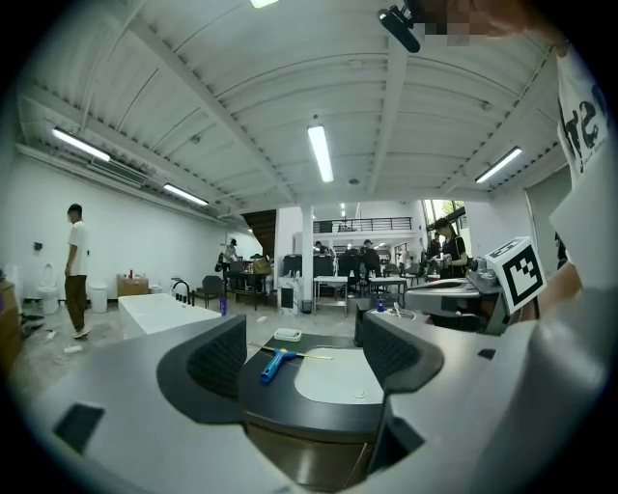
Say whether the spot at pixel <425, 190> sits closer to the lens than the spot at pixel <266, 155> does. (yes/no) Answer: no
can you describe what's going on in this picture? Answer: it's a fisheye view of a bright, open workspace, with dark gripper jaws up close and a blue-handled tool between them. a person in a white top stands on the left, and other people are around desks and tables further back. someone is also partly in view close by on the right.
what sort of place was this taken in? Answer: it's a big indoor workspace with white walls and a white ribbed ceiling.
Estimate the depth separation of the spot at pixel <350, 259> relative to the spot at pixel <243, 176>. Answer: 0.66 m
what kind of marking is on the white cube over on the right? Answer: it has a black and white square pattern that looks like a fiducial marker.
Which one is less deep in the scene, the spot at pixel <285, 344> or the point @ <274, 363>? Answer: the point @ <274, 363>
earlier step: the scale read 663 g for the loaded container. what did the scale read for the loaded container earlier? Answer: the scale read 663 g.
